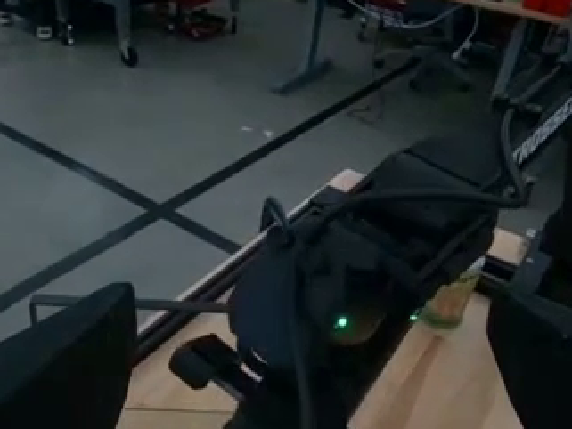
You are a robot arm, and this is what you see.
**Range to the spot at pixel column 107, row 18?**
420.0 centimeters

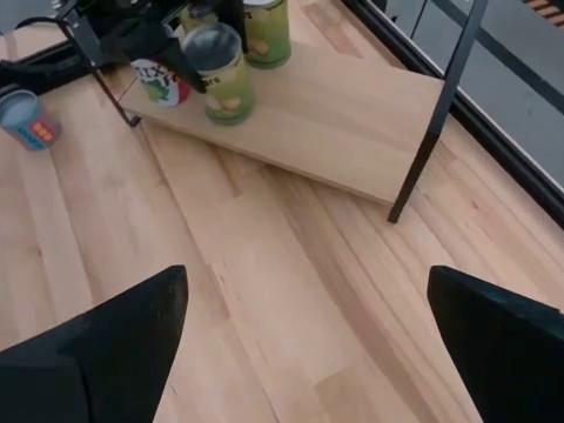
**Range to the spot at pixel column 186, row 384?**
40.7 centimeters

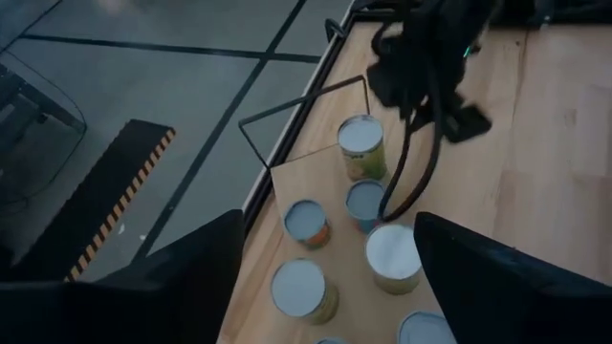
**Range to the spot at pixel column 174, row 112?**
220.9 centimeters

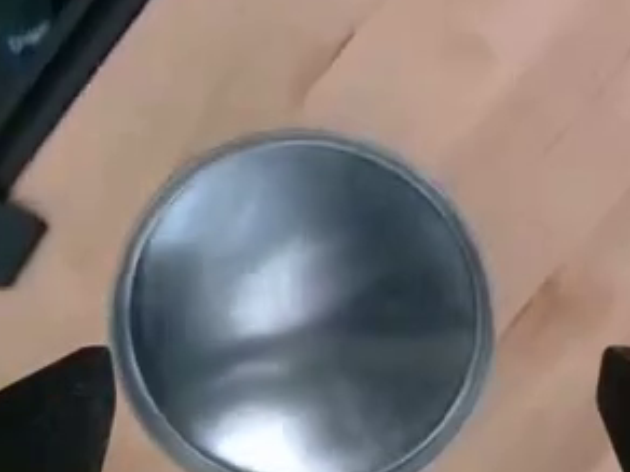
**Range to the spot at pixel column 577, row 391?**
21.6 centimeters

